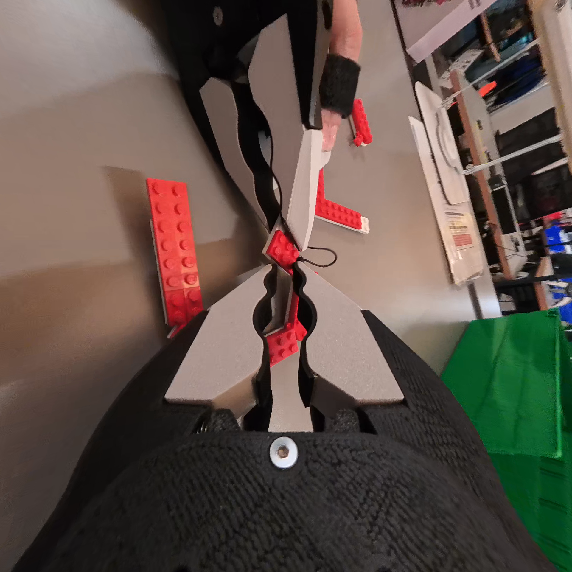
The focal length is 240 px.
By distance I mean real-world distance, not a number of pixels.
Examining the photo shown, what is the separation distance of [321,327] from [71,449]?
10.7 cm

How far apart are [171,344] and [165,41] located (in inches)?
7.13

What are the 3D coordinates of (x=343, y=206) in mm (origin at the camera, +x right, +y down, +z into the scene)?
(51, -71, 216)

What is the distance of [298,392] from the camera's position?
0.164m

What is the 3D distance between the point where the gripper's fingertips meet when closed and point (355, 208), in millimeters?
134

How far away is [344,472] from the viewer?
4.7 centimetres

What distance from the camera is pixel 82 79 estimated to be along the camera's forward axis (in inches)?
4.50

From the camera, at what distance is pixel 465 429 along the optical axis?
58 millimetres

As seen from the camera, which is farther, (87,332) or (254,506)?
(87,332)

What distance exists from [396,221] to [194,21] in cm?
26.0

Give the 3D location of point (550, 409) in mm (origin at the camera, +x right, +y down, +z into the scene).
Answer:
(218, 102, 198)

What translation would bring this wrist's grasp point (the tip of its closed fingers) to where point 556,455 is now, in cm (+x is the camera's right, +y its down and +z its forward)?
(18.5, 13.0, 1.1)

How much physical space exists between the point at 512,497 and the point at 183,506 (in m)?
0.479

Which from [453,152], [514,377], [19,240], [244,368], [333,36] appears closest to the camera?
[244,368]

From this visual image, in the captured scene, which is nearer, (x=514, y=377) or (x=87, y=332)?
(x=87, y=332)

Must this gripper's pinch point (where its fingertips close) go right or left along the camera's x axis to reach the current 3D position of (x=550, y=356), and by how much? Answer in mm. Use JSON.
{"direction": "right", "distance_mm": 283}

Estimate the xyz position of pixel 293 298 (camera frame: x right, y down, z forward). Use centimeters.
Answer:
(0.5, 0.8, 15.3)

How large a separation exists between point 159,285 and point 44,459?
7.6 centimetres

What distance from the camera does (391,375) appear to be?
0.070 m

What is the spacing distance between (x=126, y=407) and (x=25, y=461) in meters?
0.064

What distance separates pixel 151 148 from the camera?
129 millimetres

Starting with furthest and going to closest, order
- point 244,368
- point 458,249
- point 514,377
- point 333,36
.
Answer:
1. point 458,249
2. point 514,377
3. point 333,36
4. point 244,368

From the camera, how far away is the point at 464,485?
4.9 centimetres

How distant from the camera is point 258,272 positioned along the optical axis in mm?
120

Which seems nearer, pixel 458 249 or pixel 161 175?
pixel 161 175

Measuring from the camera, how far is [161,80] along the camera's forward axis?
13.9 centimetres

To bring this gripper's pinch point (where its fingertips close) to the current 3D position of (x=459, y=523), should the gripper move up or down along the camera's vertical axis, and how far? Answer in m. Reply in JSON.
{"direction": "down", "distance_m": 0.054}
